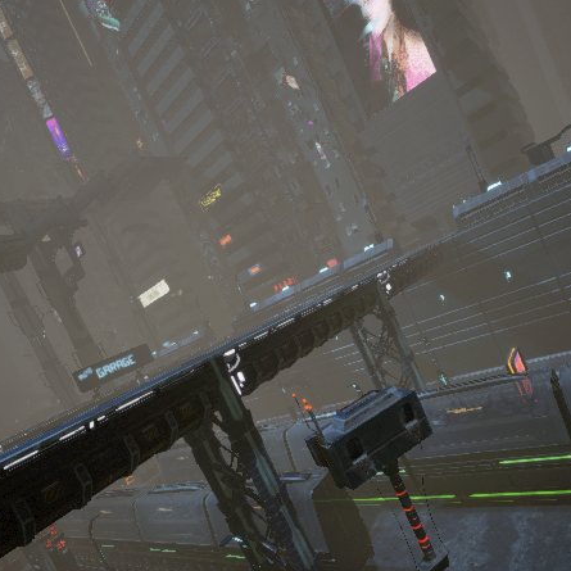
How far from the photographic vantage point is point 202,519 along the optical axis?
2325cm

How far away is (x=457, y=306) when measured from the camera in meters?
35.1

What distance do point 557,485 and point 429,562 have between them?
11498mm

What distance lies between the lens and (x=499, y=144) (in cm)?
4283

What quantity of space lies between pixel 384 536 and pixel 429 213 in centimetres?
3458

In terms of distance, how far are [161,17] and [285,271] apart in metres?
37.4

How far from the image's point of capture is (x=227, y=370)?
14.8 meters

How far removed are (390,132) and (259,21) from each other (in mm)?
22991

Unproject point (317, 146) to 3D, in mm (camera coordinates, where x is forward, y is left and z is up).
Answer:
(53639, -4269, 17200)

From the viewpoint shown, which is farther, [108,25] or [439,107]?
[108,25]

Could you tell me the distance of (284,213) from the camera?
59.0 m

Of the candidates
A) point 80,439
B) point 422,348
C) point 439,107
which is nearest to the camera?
point 80,439

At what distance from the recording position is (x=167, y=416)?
11.9 metres

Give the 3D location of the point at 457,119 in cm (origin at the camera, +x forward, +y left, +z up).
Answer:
(4205, -1744, 1646)

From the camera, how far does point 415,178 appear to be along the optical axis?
45762 mm

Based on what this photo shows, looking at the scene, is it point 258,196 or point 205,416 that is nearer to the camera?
point 205,416

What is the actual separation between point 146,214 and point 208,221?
1611 centimetres

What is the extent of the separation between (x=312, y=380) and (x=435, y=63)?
35.3 metres

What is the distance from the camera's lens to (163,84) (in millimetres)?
62841

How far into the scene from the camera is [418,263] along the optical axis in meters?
31.4

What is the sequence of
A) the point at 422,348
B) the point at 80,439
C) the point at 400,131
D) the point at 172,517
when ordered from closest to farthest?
the point at 80,439 → the point at 172,517 → the point at 422,348 → the point at 400,131

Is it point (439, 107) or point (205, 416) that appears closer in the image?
point (205, 416)

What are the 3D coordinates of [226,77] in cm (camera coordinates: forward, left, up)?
(5737, 742, 2680)
